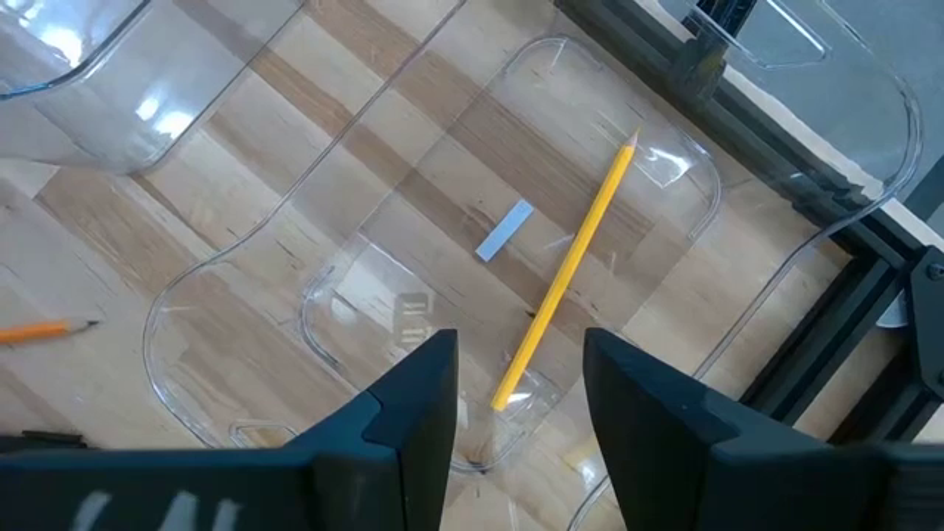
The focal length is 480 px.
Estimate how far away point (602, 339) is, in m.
0.10
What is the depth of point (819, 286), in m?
0.28
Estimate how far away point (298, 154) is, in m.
0.27
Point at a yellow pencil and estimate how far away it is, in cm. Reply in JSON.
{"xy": [624, 157], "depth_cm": 27.4}
